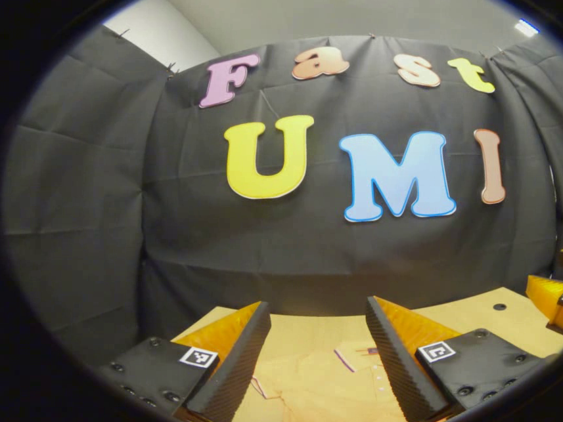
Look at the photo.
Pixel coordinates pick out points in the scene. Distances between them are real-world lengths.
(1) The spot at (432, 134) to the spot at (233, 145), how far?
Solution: Approximately 20.0 inches.
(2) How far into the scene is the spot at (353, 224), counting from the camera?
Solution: Approximately 17.3 inches.
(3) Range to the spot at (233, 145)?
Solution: Approximately 19.9 inches.
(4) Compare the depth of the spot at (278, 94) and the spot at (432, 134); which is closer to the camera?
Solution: The spot at (432, 134).
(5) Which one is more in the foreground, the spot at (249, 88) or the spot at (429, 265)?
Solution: The spot at (429, 265).
